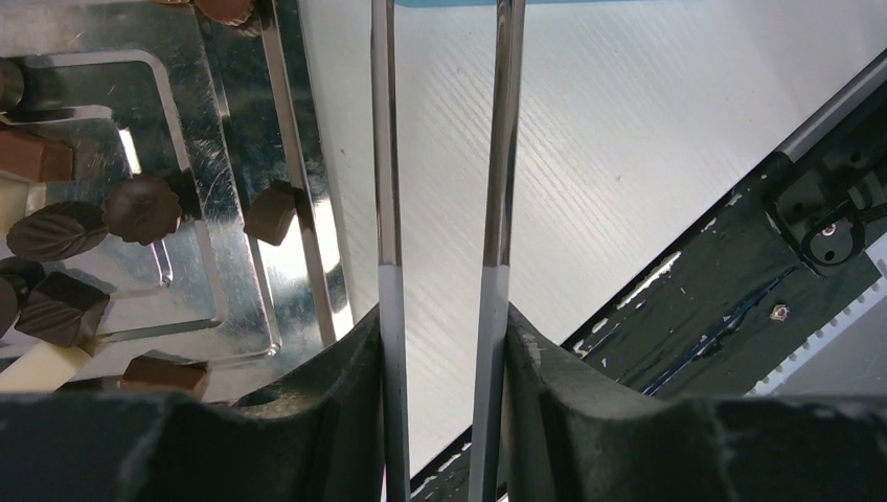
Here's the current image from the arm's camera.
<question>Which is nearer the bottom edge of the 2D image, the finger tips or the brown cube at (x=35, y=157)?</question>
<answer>the finger tips</answer>
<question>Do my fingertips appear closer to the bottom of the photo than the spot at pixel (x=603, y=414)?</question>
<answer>no</answer>
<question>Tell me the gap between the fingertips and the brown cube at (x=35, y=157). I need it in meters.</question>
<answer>0.178 m</answer>
